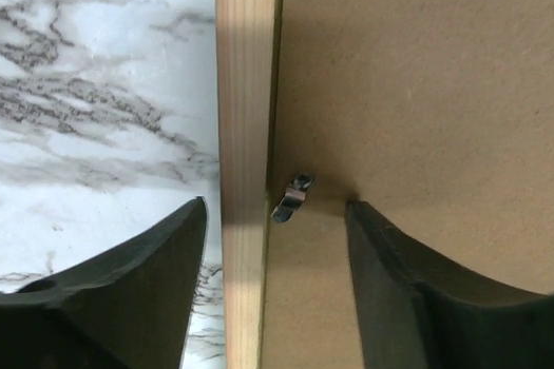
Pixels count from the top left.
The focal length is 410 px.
Distance between end-effector fingertips and the small metal clip at pixel [295, 191]? Roughly is fine. -> 1 cm
